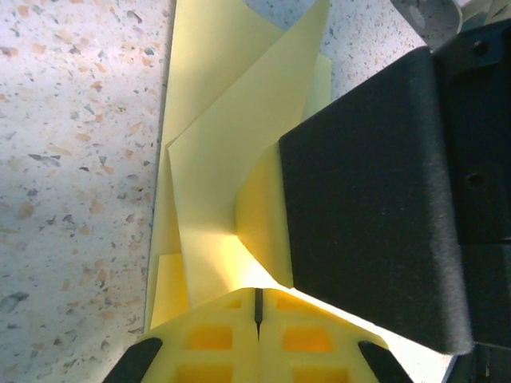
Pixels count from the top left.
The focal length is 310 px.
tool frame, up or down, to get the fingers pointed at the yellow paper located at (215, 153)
up

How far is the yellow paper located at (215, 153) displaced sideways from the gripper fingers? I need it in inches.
left 0.7

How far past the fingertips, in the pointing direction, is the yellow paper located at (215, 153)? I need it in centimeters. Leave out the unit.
4.1

